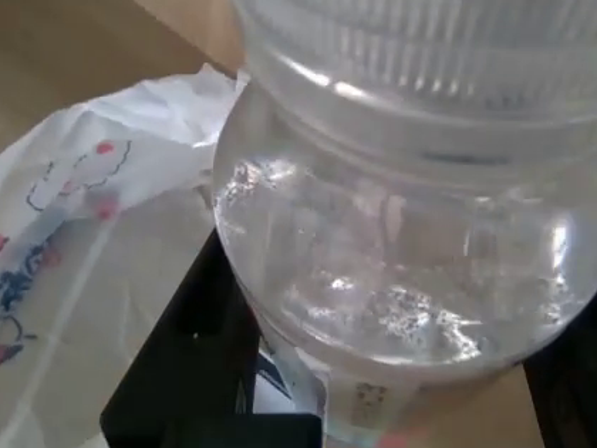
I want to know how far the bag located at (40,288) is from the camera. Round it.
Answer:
The distance between the lens and the bag located at (40,288) is 40 cm.
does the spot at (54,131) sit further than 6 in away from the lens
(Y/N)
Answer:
Y
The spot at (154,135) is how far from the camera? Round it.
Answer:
The spot at (154,135) sits 39 cm from the camera.
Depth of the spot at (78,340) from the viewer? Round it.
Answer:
Measured from the camera, the spot at (78,340) is 39 cm away.
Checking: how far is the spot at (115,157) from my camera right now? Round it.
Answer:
From the lens, the spot at (115,157) is about 40 cm away.
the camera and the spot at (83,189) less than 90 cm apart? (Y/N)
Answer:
Y
